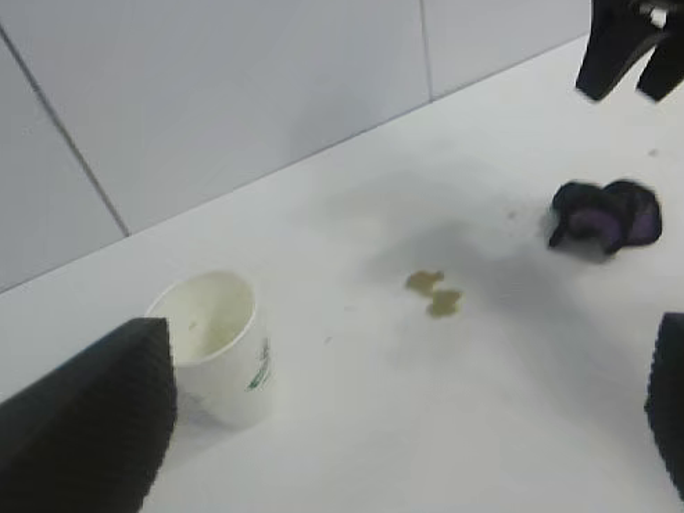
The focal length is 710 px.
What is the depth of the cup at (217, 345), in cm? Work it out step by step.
Physical size ≈ 12.8 cm
Edges: (191, 279), (249, 424)
Apparent size = √((249 − 191)² + (424 − 279)²) = 156 px
Depth = focal length × physical size ÷ apparent size = 710 × 12.8 ÷ 156 = 58.3 cm
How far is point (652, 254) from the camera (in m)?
0.702
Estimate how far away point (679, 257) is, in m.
0.695
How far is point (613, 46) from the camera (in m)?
0.509
